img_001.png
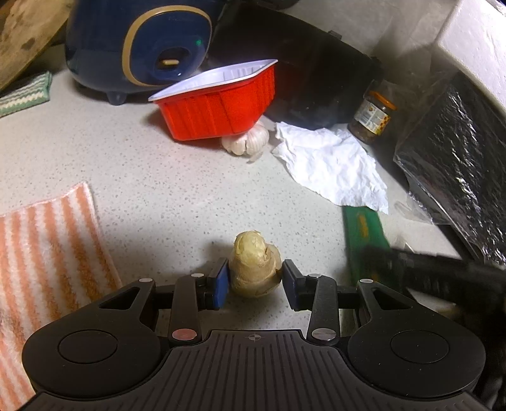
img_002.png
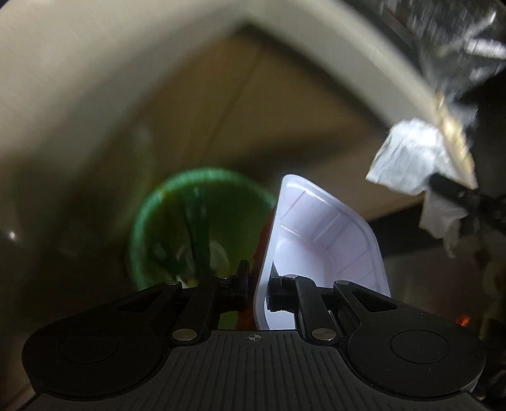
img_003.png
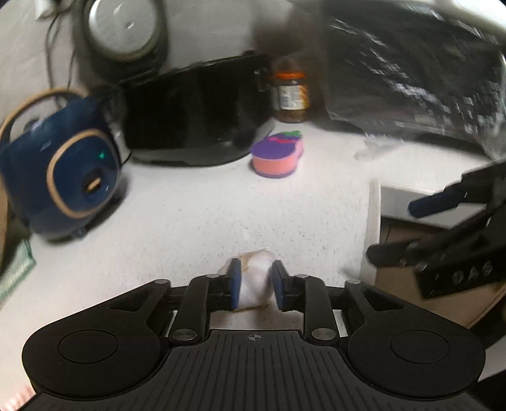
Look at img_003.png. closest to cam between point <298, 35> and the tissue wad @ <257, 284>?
the tissue wad @ <257, 284>

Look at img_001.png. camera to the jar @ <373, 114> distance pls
around 43 centimeters

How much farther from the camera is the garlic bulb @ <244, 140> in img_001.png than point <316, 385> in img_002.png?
20 centimeters

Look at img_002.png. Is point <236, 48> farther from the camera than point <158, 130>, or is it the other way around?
point <236, 48>

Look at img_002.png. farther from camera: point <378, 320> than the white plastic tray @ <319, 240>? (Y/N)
N

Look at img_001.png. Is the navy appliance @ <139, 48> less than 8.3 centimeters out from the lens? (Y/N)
N

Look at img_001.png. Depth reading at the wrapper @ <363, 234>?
around 24 centimeters

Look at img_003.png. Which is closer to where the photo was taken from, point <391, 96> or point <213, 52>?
point <391, 96>

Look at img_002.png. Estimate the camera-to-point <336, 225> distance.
around 23 centimeters

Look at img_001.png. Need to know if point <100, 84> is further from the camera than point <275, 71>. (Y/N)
N

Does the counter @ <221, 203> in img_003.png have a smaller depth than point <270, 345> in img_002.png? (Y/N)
N

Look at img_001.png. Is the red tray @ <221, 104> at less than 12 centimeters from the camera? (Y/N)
N

